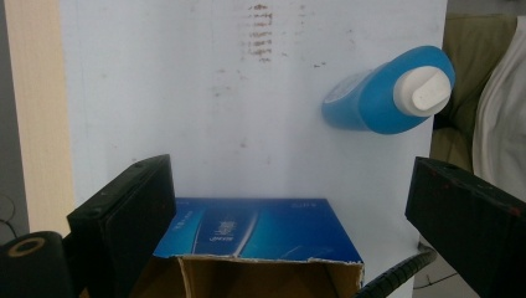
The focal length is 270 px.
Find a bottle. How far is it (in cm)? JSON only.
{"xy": [382, 102], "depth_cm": 19.4}
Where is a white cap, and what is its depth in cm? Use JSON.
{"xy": [422, 86], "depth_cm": 16.7}
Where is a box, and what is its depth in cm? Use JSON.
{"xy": [246, 247], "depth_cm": 23.8}
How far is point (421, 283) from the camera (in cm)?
123.7
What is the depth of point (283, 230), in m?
0.28
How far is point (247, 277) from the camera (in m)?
0.33
